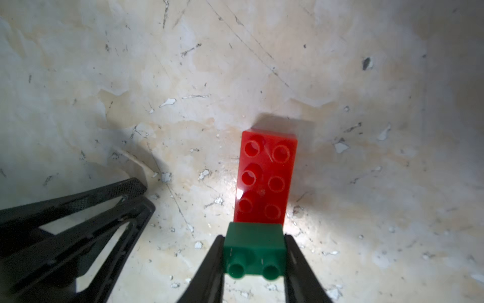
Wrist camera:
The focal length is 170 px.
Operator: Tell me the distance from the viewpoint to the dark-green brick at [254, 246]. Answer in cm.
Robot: Approx. 7.9 centimeters
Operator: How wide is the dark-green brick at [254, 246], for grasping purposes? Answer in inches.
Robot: Approx. 1.2 inches
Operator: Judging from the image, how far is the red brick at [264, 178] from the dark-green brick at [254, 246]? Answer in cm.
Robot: Approx. 3.1 centimeters
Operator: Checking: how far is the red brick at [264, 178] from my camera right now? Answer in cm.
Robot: Approx. 9.4 centimeters
